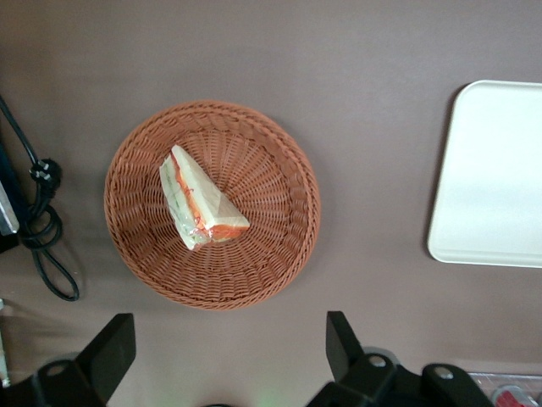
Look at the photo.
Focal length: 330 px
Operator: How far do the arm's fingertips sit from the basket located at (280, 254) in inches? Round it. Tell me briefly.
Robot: approx 13 in
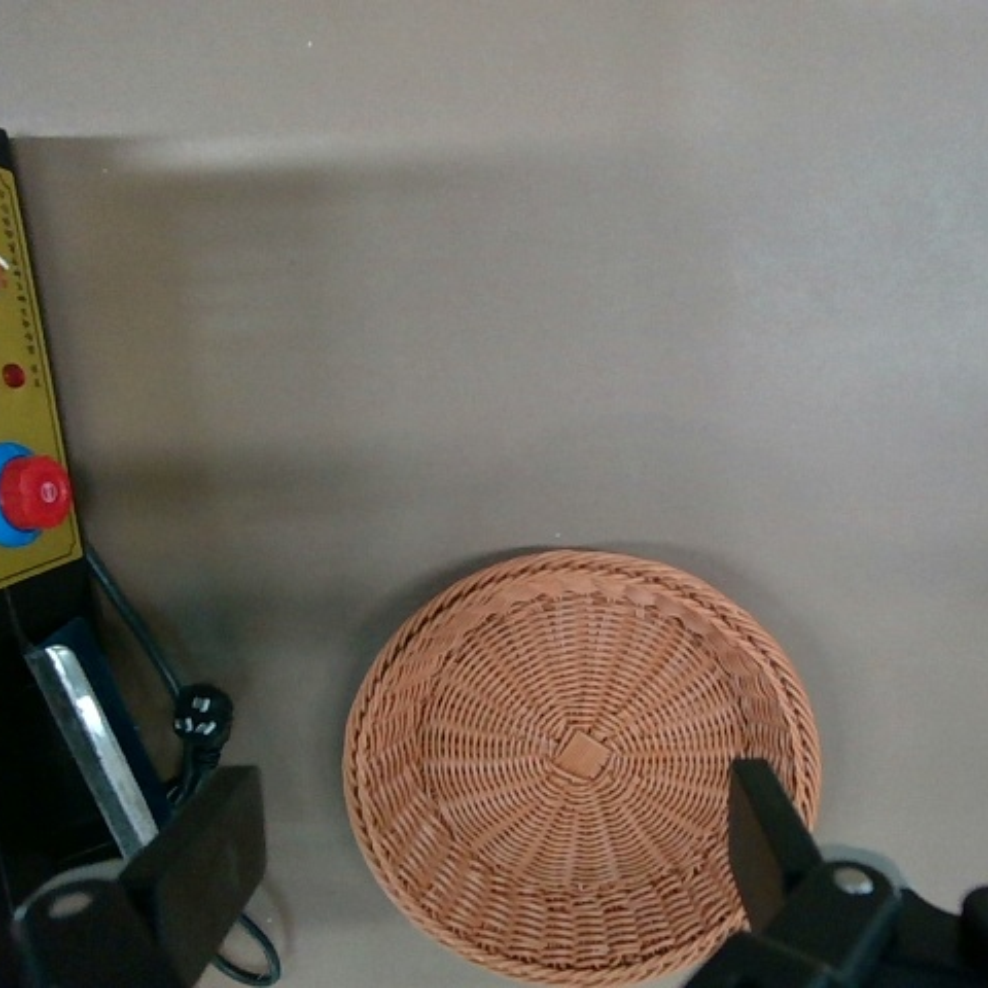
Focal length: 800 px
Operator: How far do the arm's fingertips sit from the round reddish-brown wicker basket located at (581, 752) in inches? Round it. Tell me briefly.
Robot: approx 15 in
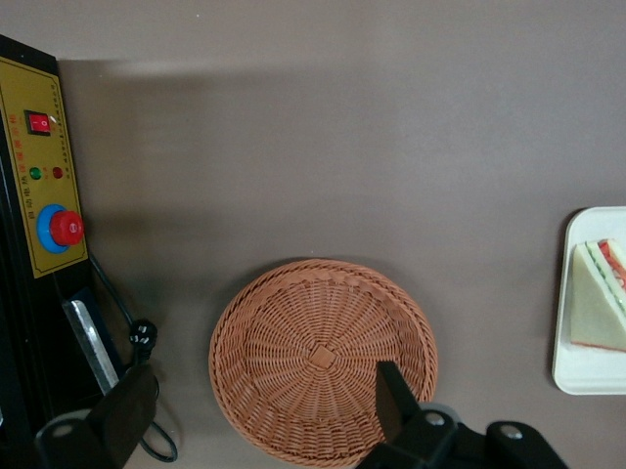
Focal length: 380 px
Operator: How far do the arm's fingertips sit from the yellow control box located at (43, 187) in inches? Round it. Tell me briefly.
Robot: approx 16 in
